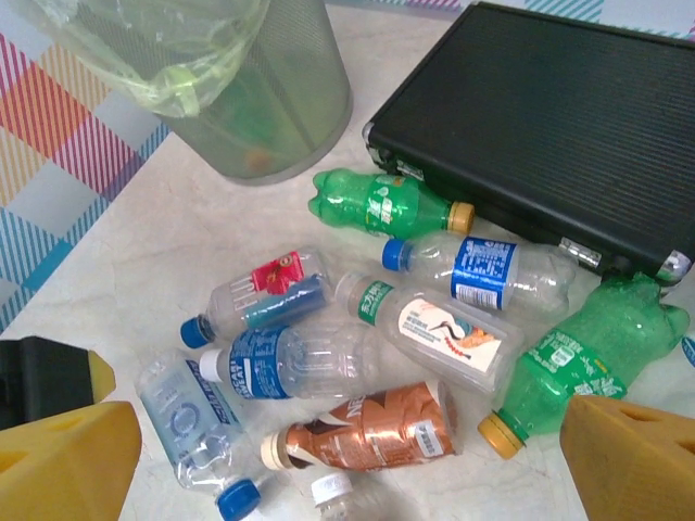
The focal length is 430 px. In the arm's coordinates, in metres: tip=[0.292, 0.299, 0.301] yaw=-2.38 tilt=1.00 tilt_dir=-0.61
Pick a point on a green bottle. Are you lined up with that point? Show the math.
Green bottle: at (576, 358)
Going straight down, the gripper lands at: (455, 477)
Gap right in the image ~ 0.092 m
Gap up in the image ~ 0.067 m
Image right, in the arm's axes = (cos(yaw), sin(yaw)) = (cos(-2.38), sin(-2.38)) = (-0.724, -0.690)
Image up, in the arm's axes = (-sin(yaw), cos(yaw)) = (0.690, -0.724)
Move = gap right * image right + gap up * image up = 0.092 * (-0.724, -0.690) + 0.067 * (0.690, -0.724) = (-0.020, -0.112) m
Target = tip + move = (0.292, 0.299) + (-0.020, -0.112) = (0.272, 0.187) m
Distance to move = sqrt((-0.020)**2 + (-0.112)**2) = 0.114 m
Lined up (within 0.02 m)? 0.114 >= 0.02, so no
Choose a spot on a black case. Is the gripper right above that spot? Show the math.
Black case: at (543, 119)
Going straight down, the gripper lands at: (455, 477)
Gap right in the image ~ 0.117 m
Gap up in the image ~ 0.272 m
Image right, in the arm's axes = (cos(yaw), sin(yaw)) = (cos(-2.38), sin(-2.38)) = (-0.724, -0.690)
Image up, in the arm's axes = (-sin(yaw), cos(yaw)) = (0.690, -0.724)
Move = gap right * image right + gap up * image up = 0.117 * (-0.724, -0.690) + 0.272 * (0.690, -0.724) = (0.103, -0.278) m
Target = tip + move = (0.292, 0.299) + (0.103, -0.278) = (0.395, 0.021) m
Distance to move = sqrt(0.103**2 + (-0.278)**2) = 0.296 m
Lined up (within 0.02 m)? 0.296 >= 0.02, so no
